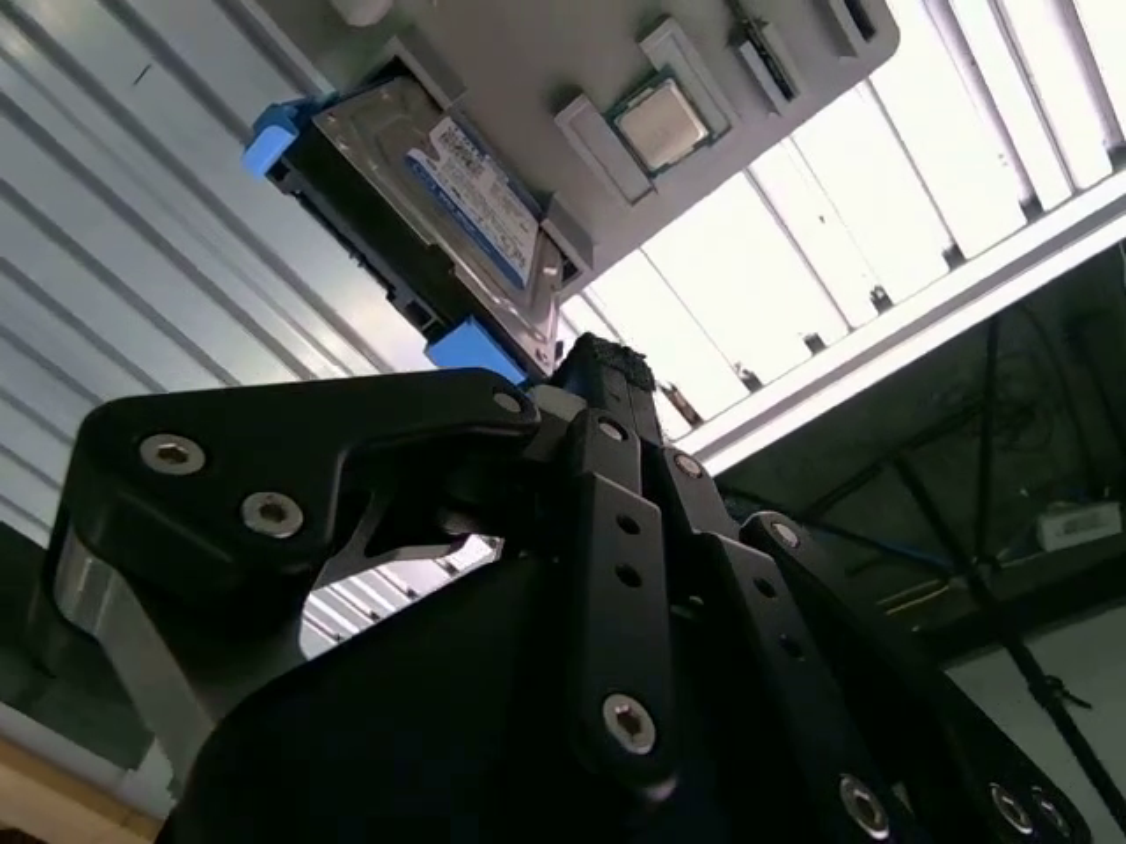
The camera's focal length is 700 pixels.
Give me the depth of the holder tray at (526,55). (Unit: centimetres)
About 30.6 centimetres.

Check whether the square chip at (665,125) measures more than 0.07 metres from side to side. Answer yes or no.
no

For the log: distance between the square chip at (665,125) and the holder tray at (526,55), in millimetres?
Looks like 69 millimetres.

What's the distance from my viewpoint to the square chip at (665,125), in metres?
About 0.311 metres.

